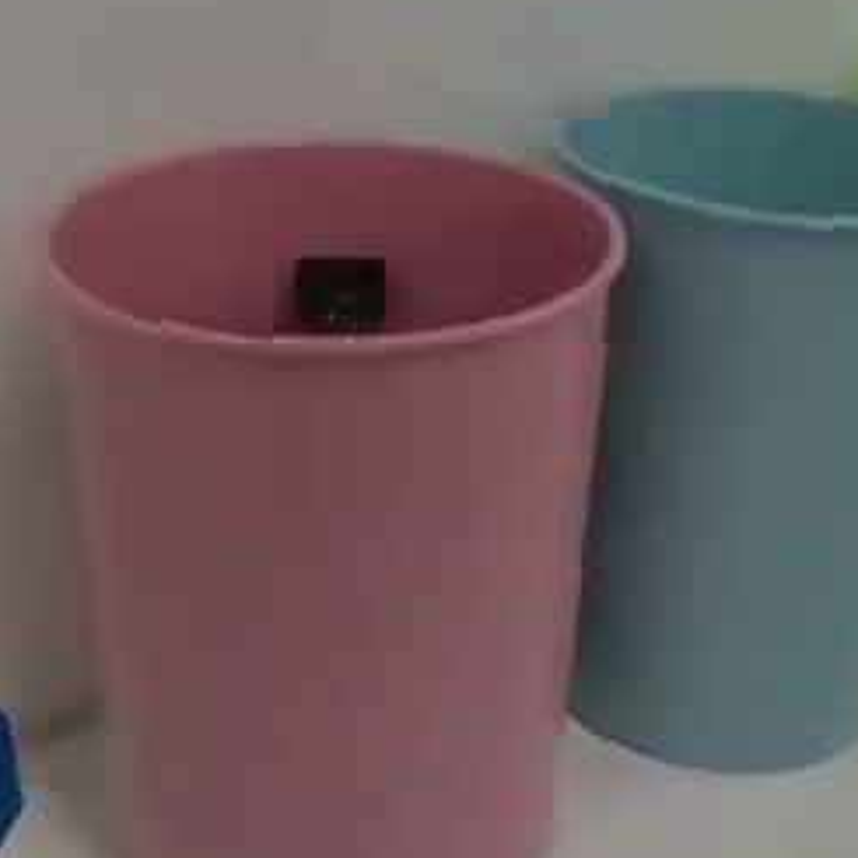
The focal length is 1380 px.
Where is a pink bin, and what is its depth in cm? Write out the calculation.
Pixel: (337, 625)
Opposite edges: (89, 565), (579, 565)
Size in pixels = 579 - 89 = 490 px
Actual size ≈ 14.0 cm
Depth = focal length · actual size / size in pixels = 1380 · 14.0 / 490 = 39.4 cm
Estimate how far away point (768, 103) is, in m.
0.556
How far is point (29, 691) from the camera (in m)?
0.501
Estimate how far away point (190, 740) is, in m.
0.387
